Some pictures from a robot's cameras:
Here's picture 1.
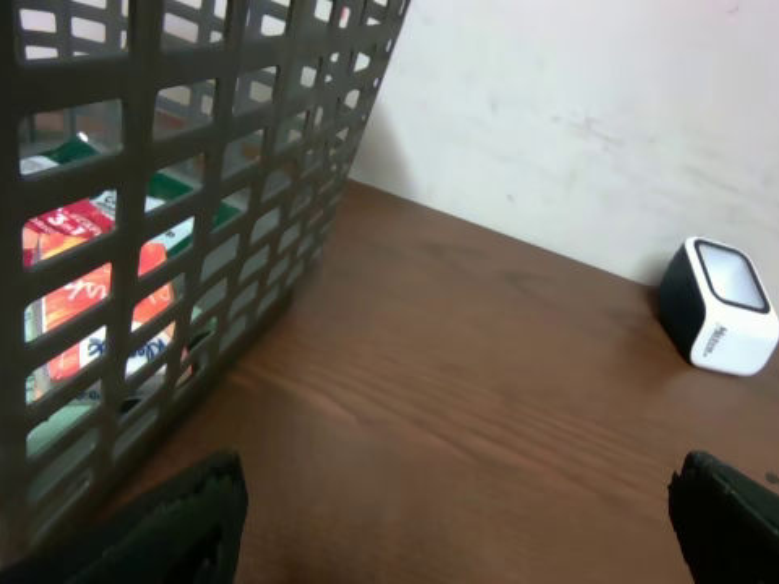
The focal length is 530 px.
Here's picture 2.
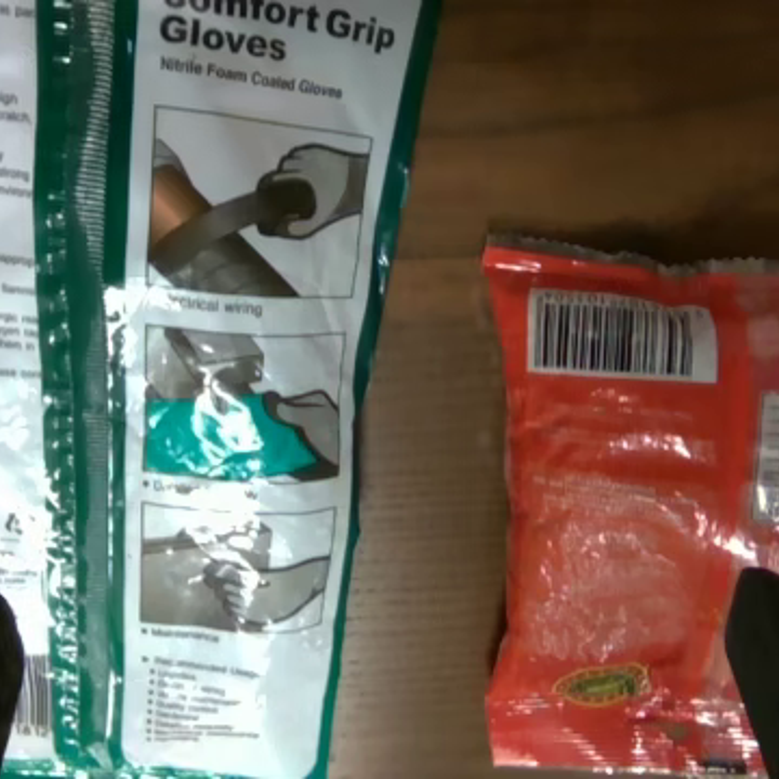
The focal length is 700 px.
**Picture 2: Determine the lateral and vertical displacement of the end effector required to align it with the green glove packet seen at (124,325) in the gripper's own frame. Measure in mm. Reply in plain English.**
54 mm left and 17 mm up in the tool frame.

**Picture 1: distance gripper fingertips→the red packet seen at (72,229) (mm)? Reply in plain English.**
Around 288 mm, I'd say.

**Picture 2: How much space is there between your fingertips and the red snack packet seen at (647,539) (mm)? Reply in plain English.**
Close to 112 mm.

